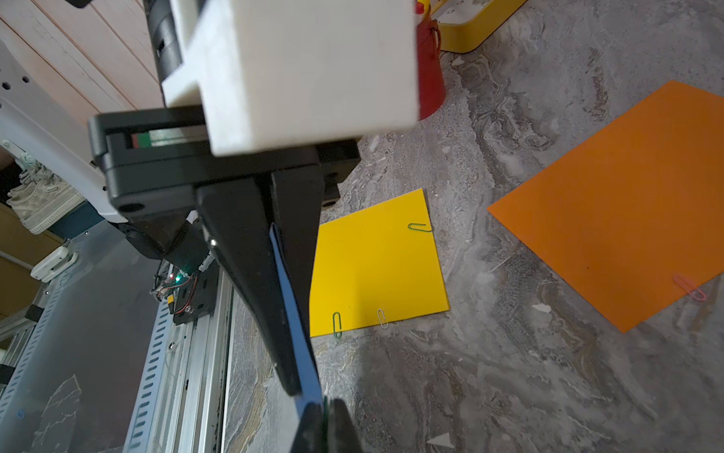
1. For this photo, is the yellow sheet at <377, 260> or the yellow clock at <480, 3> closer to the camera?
the yellow sheet
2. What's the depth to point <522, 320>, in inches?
11.5 in
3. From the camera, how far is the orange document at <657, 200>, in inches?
12.2 in
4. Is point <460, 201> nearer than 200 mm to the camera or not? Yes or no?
no
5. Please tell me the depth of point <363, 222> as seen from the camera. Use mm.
426 mm
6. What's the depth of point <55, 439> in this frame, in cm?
42.6 cm
